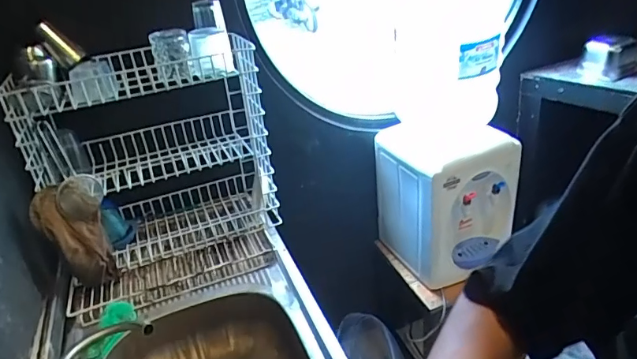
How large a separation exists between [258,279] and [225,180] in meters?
0.37

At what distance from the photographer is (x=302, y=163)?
1419mm

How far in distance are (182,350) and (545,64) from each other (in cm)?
132.3

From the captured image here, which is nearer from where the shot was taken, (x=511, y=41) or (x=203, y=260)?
(x=203, y=260)

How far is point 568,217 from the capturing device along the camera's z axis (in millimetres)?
320

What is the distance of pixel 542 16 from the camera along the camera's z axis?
57.24 inches

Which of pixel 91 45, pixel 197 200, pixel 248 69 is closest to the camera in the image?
pixel 248 69

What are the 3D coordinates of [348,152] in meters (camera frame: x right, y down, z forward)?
(0.095, -0.086, 1.501)

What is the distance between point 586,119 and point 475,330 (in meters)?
1.42

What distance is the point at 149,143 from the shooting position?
116.2cm

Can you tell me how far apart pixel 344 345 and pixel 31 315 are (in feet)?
2.52

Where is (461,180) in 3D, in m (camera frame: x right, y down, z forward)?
(0.383, 0.002, 1.258)

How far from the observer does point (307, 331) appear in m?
0.88

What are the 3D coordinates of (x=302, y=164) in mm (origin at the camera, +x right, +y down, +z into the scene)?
(-50, -46, 1421)

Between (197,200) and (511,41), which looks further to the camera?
(511,41)

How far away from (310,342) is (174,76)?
1.999 ft

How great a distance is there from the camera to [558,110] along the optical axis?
1.51 m

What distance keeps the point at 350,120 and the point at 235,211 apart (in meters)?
0.42

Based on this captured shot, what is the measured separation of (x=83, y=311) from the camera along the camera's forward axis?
0.96 m

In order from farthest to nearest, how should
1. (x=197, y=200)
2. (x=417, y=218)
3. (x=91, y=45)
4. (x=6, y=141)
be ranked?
(x=417, y=218)
(x=197, y=200)
(x=91, y=45)
(x=6, y=141)

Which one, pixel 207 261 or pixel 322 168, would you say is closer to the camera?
pixel 207 261

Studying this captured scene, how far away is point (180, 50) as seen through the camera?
1000mm

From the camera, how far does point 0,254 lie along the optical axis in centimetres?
76.5
